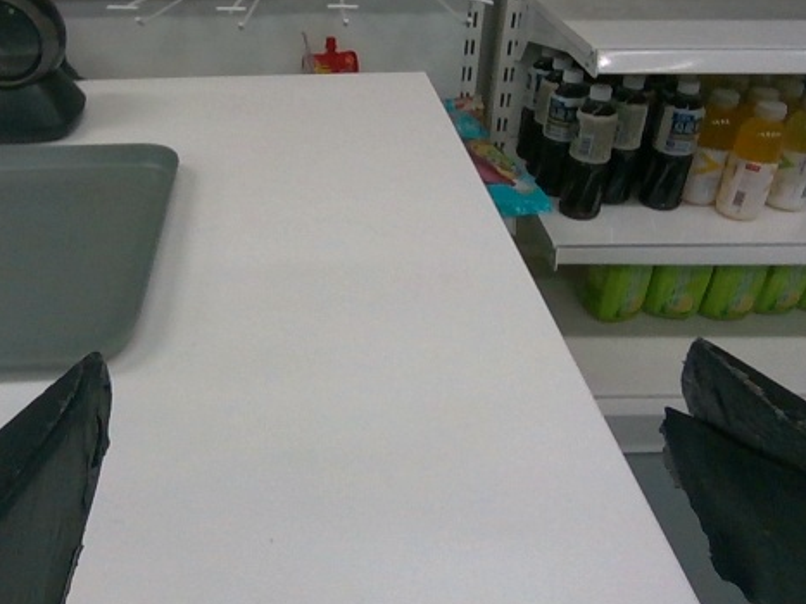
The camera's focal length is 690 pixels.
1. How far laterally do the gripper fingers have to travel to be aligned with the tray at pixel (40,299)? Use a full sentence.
The lateral move that lines the hand up with the tray at pixel (40,299) is 18.8 cm left.
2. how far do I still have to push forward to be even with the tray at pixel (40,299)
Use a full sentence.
Moving straight along its axis, the tool tip reaches the level of the tray at pixel (40,299) after 25.9 cm.
